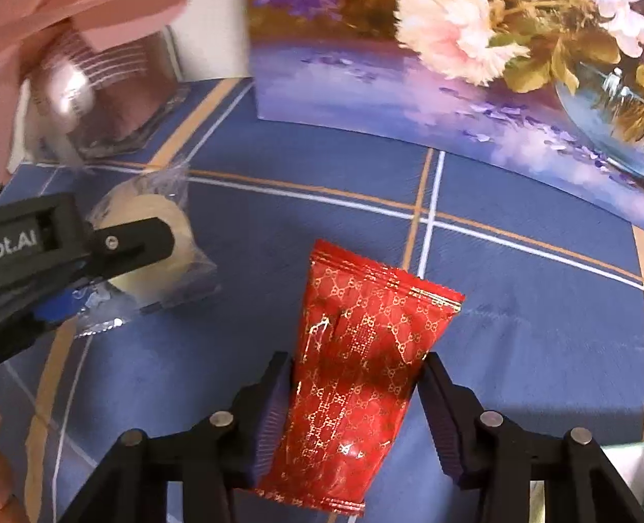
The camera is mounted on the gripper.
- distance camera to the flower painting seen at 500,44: 5.5 in
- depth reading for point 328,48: 7.4 in
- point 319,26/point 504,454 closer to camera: point 504,454
